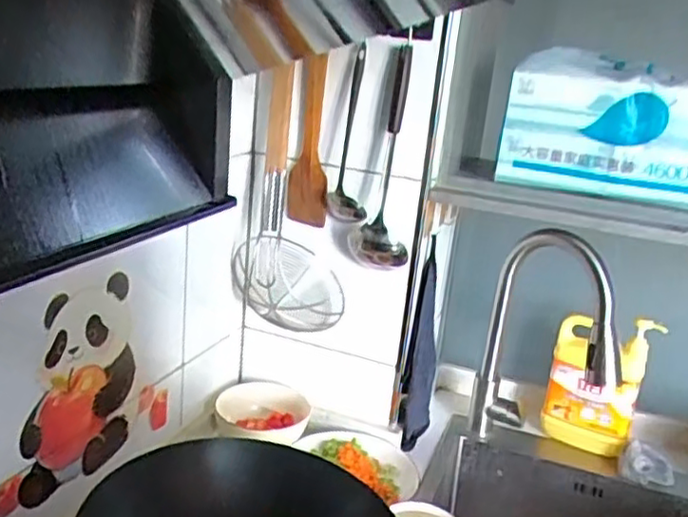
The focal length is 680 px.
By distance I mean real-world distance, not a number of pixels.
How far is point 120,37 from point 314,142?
0.458 meters

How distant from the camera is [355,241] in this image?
1102 mm

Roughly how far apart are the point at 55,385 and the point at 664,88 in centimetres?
94.1

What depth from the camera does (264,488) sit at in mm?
771

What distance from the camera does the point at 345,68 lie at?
1029mm

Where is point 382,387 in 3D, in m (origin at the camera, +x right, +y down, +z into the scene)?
(0.068, 0.227, 1.195)

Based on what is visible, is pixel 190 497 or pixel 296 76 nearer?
pixel 190 497

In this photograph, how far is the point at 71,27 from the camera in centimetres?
130.6

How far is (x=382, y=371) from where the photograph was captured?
1.176 meters

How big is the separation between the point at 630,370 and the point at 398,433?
1.526 feet

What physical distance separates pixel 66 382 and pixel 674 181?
88.3 cm

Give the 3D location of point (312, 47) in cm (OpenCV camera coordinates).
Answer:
(-4.9, -32.4, 104.1)

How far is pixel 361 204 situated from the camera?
108.0cm

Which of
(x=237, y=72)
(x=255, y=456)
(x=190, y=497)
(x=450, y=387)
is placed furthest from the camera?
(x=450, y=387)

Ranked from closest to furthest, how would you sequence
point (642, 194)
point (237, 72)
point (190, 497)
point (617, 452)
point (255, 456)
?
1. point (190, 497)
2. point (255, 456)
3. point (642, 194)
4. point (237, 72)
5. point (617, 452)

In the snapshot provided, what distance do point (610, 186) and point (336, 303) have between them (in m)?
0.460

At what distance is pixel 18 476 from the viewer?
0.773 m

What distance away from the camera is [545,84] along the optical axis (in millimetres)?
1032

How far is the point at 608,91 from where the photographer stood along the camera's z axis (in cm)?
103.0

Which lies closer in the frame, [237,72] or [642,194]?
[642,194]

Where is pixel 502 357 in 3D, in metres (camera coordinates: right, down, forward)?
(0.322, 0.202, 1.383)

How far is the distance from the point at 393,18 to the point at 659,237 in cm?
51.4

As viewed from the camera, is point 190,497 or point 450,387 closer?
point 190,497
